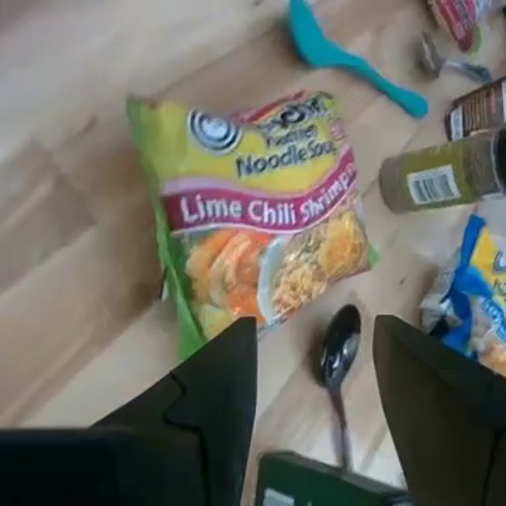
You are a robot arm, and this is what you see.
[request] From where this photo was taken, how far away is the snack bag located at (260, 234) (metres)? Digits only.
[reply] 0.203
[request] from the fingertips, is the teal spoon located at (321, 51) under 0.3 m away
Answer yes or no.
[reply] yes
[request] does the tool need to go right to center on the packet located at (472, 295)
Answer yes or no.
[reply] yes
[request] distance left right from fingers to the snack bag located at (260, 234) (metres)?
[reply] 0.020 to the left
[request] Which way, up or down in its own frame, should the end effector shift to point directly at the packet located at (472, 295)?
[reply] down
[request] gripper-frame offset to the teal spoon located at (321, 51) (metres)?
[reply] 0.015 to the right, then 0.081 up, then 0.225 forward
